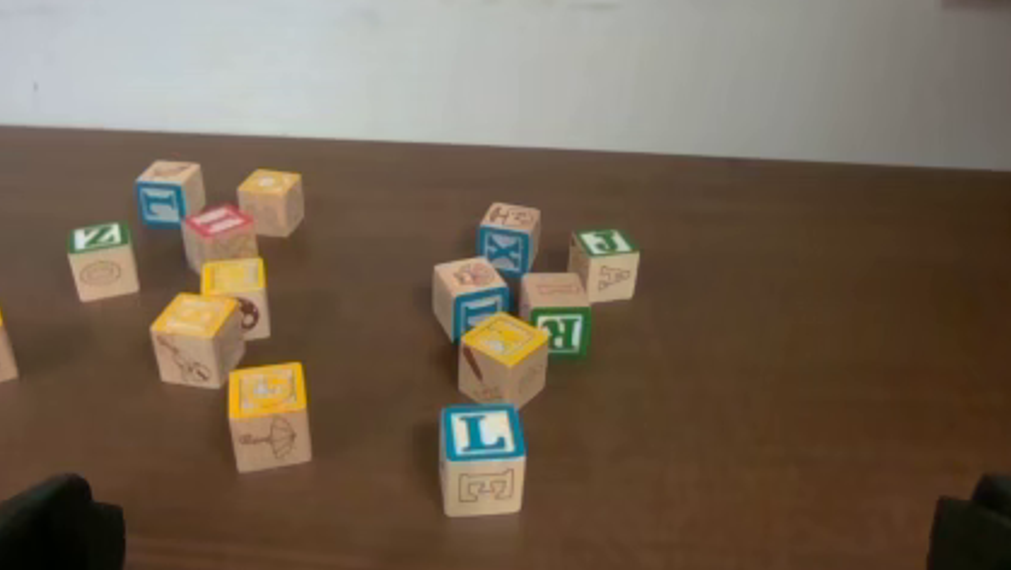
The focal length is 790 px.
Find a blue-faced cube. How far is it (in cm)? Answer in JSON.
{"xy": [471, 295], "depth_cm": 40.0}
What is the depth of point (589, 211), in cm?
55.0
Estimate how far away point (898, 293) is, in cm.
47.0
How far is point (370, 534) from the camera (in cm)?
30.2
